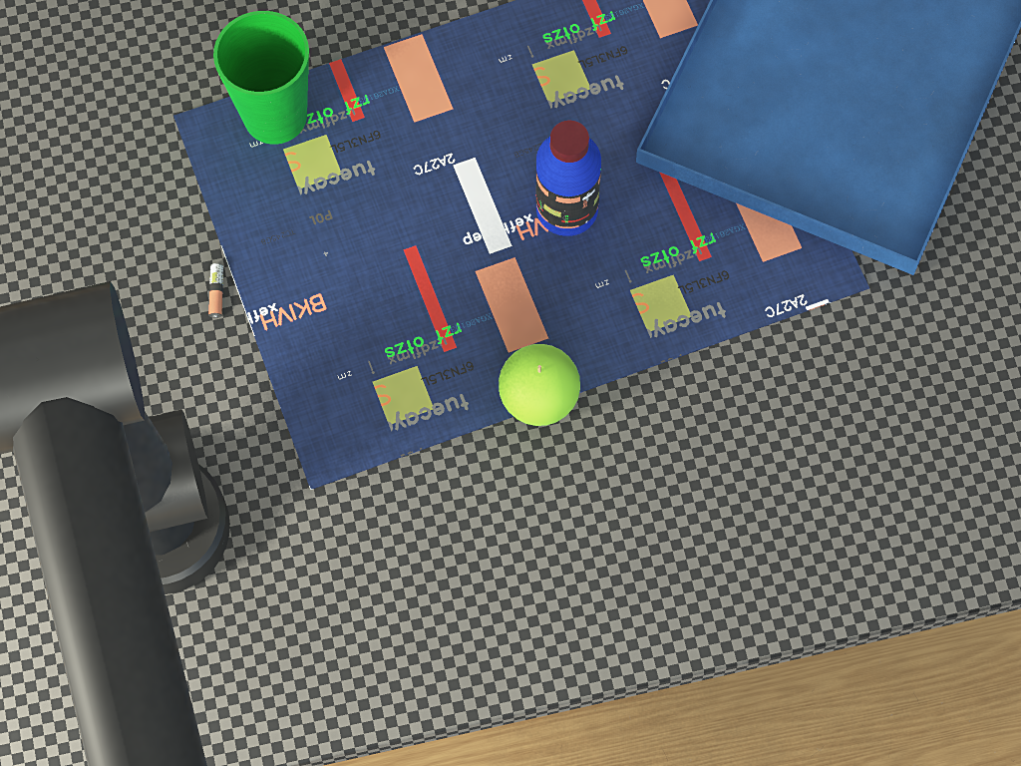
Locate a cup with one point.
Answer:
(264, 66)

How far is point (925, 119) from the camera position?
1901mm

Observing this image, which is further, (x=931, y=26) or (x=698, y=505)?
(x=931, y=26)

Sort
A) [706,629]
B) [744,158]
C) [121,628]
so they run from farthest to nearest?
[744,158] → [706,629] → [121,628]

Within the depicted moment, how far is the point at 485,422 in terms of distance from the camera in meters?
1.812

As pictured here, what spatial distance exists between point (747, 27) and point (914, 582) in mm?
498

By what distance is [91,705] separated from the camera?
1.242 meters

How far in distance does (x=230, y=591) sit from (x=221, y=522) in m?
0.057

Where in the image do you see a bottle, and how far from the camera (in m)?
(567, 180), 1.781 m

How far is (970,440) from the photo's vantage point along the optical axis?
1.806 m

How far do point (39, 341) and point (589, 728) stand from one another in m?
1.364

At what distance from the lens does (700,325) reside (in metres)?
1.840

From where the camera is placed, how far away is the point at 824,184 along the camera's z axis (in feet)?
6.170

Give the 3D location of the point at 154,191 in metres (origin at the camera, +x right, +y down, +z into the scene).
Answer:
(-0.294, -0.158, 1.889)

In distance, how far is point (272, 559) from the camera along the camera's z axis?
5.826ft

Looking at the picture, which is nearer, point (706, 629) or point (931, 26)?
point (706, 629)

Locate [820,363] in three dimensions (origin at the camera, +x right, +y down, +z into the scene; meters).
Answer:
(0.248, -0.016, 1.830)

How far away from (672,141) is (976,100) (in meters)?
0.257

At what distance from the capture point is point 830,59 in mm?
1922
